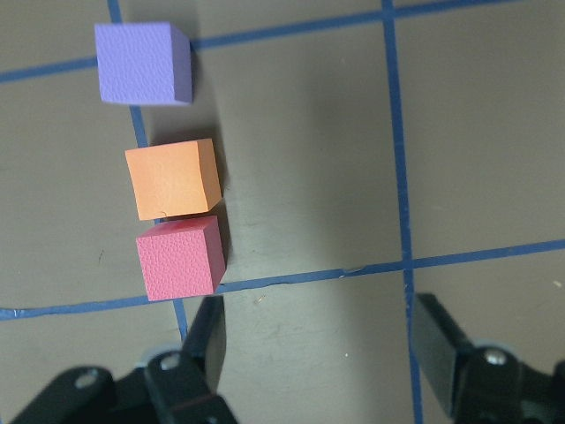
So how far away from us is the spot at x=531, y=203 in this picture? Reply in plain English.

The spot at x=531, y=203 lies at roughly 40 cm from the camera.

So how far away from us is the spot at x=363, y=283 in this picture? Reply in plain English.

Along the camera's viewing axis, the spot at x=363, y=283 is 42 cm out.

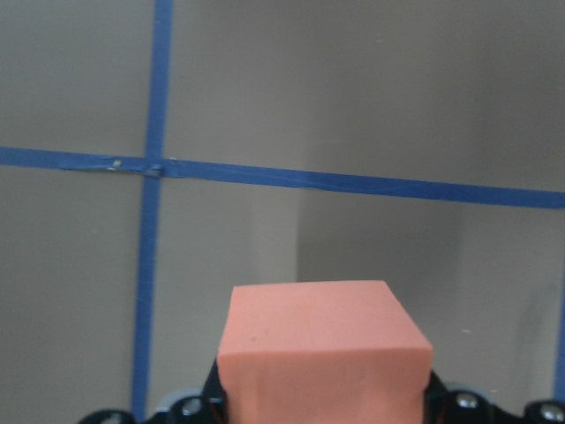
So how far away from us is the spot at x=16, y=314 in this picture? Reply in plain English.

The spot at x=16, y=314 lies at roughly 23 cm from the camera.

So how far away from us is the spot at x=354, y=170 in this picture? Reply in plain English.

Along the camera's viewing axis, the spot at x=354, y=170 is 23 cm out.

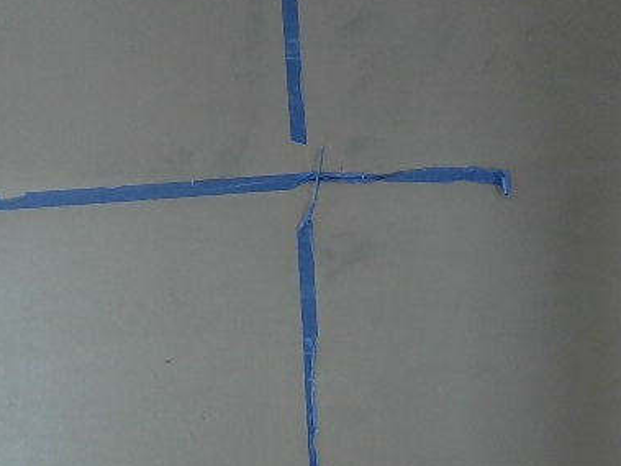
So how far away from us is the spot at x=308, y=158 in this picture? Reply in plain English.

The spot at x=308, y=158 lies at roughly 49 cm from the camera.

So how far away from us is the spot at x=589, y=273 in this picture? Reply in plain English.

Along the camera's viewing axis, the spot at x=589, y=273 is 53 cm out.

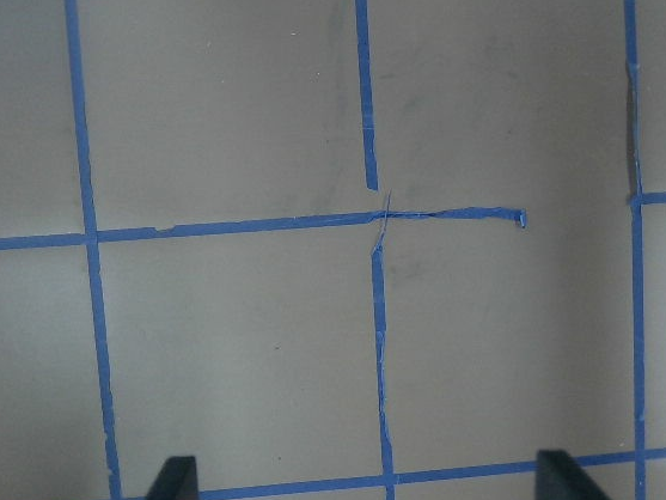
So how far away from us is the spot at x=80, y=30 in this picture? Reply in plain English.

The spot at x=80, y=30 lies at roughly 46 cm from the camera.

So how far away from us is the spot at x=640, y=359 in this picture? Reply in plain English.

Along the camera's viewing axis, the spot at x=640, y=359 is 52 cm out.

